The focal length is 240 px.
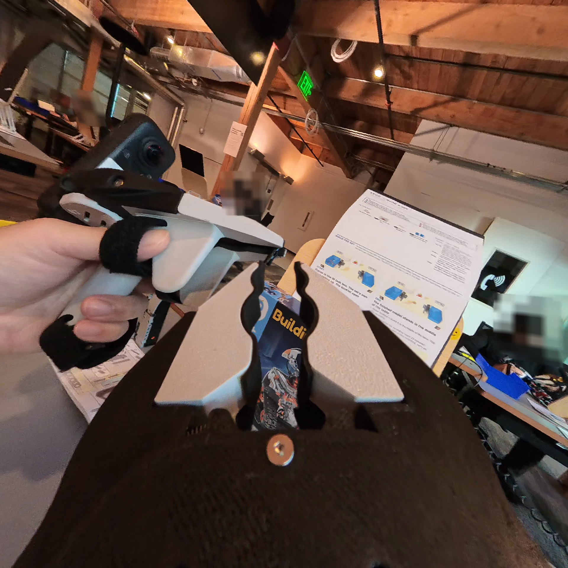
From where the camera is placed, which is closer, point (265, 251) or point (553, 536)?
point (265, 251)

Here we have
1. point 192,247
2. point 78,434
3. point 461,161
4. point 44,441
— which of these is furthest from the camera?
point 461,161

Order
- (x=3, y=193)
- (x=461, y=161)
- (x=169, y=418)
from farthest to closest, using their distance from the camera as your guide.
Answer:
(x=461, y=161) > (x=3, y=193) > (x=169, y=418)

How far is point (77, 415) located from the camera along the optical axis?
1.037 ft

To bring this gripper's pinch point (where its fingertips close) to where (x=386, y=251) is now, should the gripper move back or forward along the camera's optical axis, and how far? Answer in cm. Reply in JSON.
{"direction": "forward", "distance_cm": 33.1}

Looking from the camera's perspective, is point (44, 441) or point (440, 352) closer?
point (44, 441)

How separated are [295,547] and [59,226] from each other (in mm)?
167

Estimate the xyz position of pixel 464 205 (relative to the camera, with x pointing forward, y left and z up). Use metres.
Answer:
(3.766, -2.845, 1.237)

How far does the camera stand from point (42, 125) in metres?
4.415

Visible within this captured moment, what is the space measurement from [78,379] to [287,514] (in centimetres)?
44.9

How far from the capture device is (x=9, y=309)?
0.133 m

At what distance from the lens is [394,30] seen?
246.1cm

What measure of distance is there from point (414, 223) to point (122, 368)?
0.641m

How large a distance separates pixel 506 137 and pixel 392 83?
1.815 m

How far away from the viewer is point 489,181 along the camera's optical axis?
11.786 feet

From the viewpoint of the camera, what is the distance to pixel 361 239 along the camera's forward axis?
19.62 inches

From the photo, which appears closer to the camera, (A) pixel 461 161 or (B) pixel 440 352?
(B) pixel 440 352

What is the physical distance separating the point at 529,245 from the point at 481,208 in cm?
81.4

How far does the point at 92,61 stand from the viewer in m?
4.876

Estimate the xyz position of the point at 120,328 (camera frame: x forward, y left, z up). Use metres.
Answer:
(0.160, 0.109, -0.030)

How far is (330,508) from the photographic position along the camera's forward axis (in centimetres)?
4.2

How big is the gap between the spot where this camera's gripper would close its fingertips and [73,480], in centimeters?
12.4

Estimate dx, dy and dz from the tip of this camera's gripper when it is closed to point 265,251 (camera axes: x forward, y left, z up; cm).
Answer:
(0.1, 1.0, 0.8)

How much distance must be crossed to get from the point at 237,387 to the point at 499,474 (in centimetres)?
255.1

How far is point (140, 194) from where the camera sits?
13.8 centimetres

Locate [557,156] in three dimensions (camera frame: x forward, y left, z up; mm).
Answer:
(3191, -3662, 1713)

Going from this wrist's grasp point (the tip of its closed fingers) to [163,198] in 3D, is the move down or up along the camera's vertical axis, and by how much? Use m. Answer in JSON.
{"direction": "up", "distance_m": 0.036}
